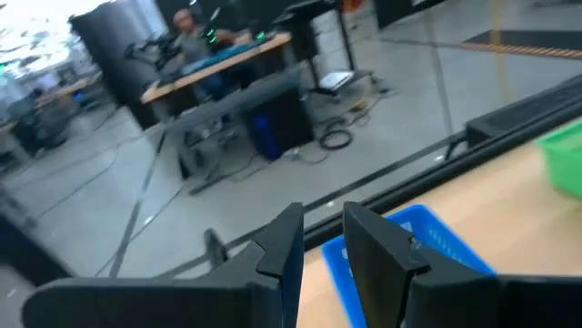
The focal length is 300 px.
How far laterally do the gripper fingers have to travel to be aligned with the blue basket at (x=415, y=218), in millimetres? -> About 112 mm to the right, I think.
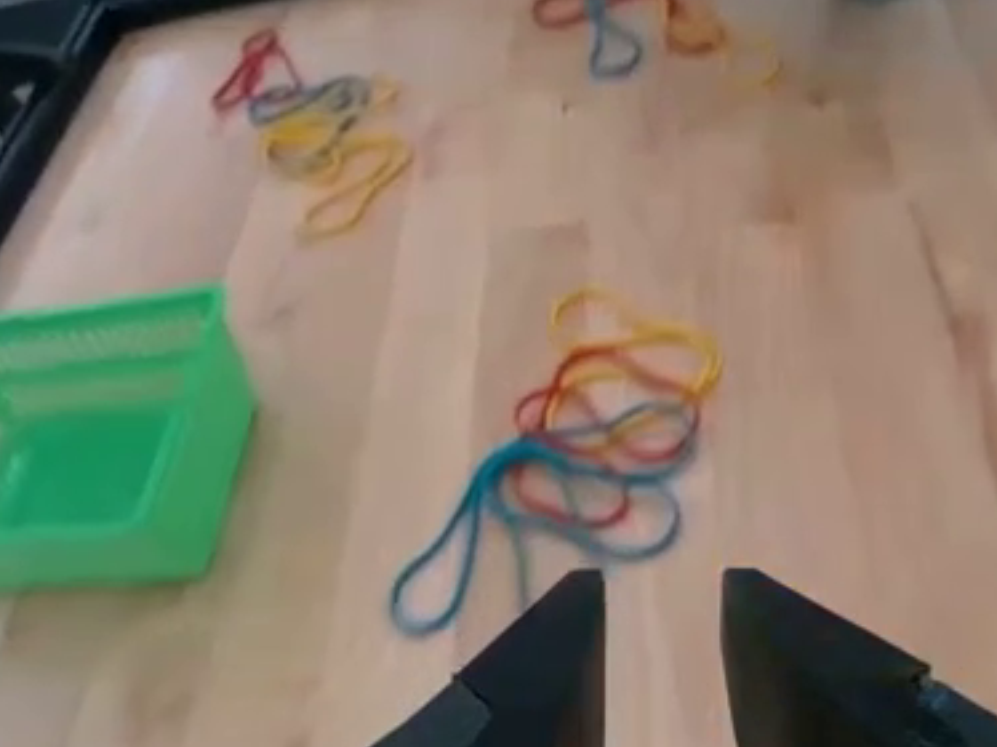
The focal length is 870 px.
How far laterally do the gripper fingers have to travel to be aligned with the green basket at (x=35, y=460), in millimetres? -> About 259 mm to the left, I think.
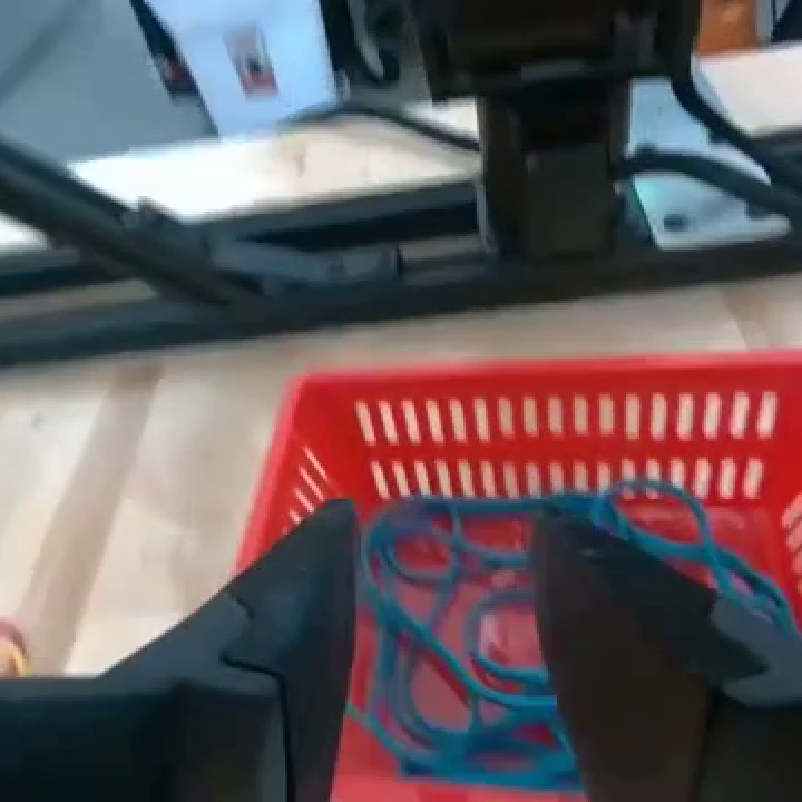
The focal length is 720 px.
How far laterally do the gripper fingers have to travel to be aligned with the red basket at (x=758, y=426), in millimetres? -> About 93 mm to the right, I think.
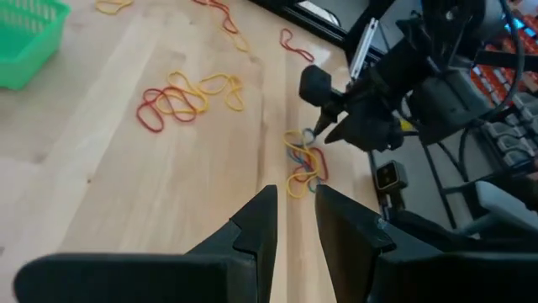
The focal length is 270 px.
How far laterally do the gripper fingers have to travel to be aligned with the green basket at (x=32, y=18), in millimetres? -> About 291 mm to the left, I think.
